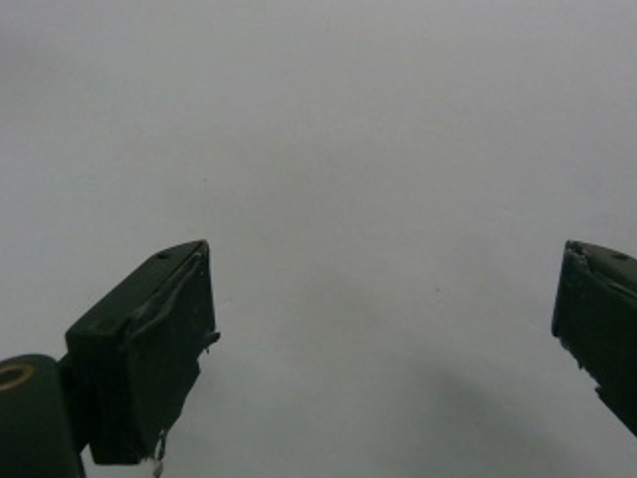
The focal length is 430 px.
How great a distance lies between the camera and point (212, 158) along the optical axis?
169mm

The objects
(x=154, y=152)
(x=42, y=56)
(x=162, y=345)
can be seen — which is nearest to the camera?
(x=162, y=345)

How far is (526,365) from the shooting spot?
0.431 ft

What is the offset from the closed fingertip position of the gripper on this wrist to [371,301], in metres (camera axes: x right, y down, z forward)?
(0.002, 0.012, 0.029)

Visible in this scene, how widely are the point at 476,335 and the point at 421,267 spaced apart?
0.029 metres

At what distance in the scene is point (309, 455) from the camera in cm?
11.8

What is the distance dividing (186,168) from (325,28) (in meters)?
0.104

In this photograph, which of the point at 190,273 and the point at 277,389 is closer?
the point at 190,273

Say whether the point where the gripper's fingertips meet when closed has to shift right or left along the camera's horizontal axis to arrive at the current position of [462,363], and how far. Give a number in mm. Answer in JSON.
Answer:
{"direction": "right", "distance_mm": 29}

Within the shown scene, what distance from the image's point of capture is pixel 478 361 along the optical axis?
0.432 ft

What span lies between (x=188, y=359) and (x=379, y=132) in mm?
126

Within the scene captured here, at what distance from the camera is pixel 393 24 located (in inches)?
8.50

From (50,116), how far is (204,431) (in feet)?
0.457

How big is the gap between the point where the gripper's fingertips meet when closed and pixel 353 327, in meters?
0.032

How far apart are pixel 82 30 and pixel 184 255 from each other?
6.89 inches

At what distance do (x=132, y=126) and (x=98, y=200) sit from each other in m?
0.036

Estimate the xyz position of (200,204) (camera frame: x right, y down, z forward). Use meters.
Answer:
(-0.042, -0.012, 0.158)

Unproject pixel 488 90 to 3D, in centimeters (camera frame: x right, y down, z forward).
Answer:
(7.8, -6.8, 19.3)

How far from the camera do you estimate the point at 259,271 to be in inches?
5.73

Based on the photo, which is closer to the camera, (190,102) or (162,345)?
(162,345)

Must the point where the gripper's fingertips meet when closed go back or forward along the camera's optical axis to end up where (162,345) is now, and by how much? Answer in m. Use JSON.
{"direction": "back", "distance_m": 0.037}

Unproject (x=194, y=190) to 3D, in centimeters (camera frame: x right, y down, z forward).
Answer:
(-4.5, -1.8, 16.1)

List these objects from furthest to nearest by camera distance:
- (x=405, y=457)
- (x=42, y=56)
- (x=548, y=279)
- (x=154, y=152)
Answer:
(x=42, y=56)
(x=154, y=152)
(x=548, y=279)
(x=405, y=457)

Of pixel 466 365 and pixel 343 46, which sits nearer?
pixel 466 365

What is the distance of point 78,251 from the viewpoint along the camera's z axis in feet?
0.485

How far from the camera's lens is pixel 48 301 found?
139 mm

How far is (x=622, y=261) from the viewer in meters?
0.080
